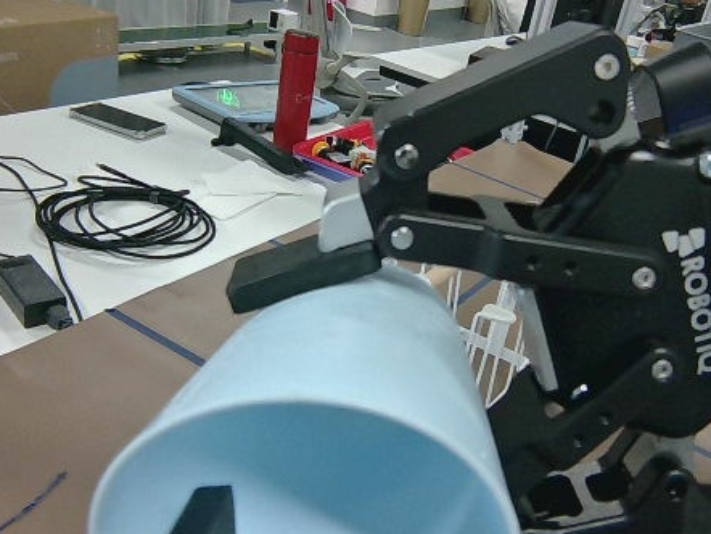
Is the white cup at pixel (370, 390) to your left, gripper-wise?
Yes.
